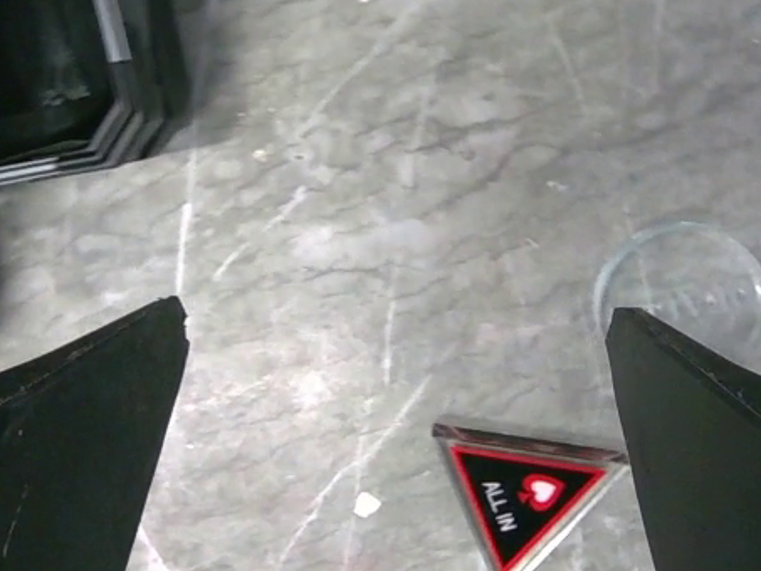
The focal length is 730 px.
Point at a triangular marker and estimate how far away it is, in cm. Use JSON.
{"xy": [530, 482], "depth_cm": 26.1}
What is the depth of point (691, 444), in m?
0.103
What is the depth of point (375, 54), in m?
0.240
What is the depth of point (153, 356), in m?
0.134
